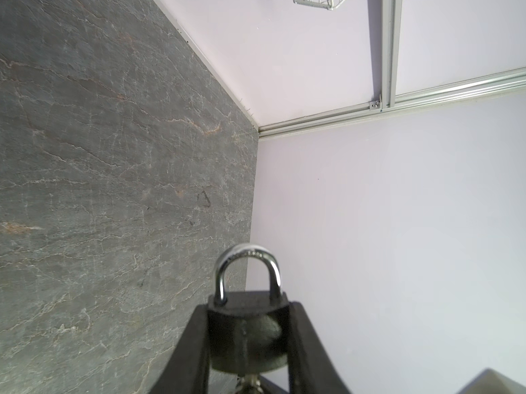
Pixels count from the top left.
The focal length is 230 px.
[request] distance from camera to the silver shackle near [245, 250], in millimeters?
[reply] About 83mm.
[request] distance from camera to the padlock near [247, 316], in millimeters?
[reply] About 79mm.
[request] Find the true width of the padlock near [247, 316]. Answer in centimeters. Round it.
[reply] About 3cm.
